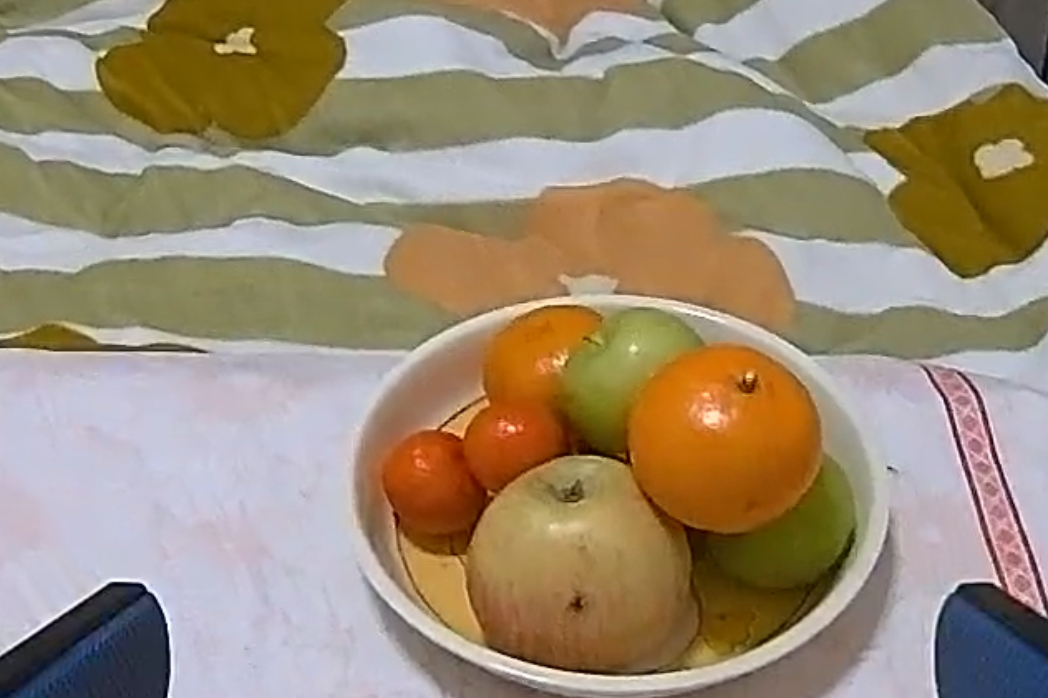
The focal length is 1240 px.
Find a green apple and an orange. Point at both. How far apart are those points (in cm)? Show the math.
Green apple: pixel (621, 357), depth ≈ 42.8 cm
Orange: pixel (722, 431), depth ≈ 37.8 cm
Offset in the image plane ≈ 3.5 cm
Depth offset = 42.8 - 37.8 = 5.0 cm
Straight-line distance = √(offset in the image plane² + depth offset²) = √(3.5² + 5.0²) = 6.1 cm
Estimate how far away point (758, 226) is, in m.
0.91
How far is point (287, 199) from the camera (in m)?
0.96
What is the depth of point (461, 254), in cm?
90.7
